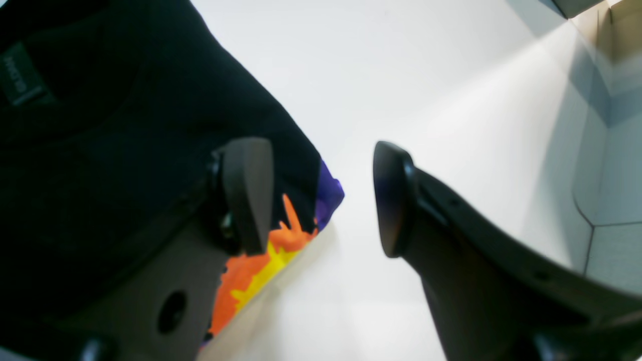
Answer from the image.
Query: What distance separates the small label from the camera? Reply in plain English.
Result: The range from the camera to the small label is 14.3 centimeters.
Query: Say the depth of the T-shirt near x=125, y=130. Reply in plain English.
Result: The range from the camera to the T-shirt near x=125, y=130 is 16.0 centimeters.
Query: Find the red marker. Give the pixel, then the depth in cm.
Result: I don't see any red marker in this image.
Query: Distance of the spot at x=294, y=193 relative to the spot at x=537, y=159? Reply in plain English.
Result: The spot at x=294, y=193 lies at a distance from the spot at x=537, y=159 of about 34.8 centimeters.
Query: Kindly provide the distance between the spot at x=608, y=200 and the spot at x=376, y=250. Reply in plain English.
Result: distance from the spot at x=608, y=200 to the spot at x=376, y=250 is roughly 39.9 centimeters
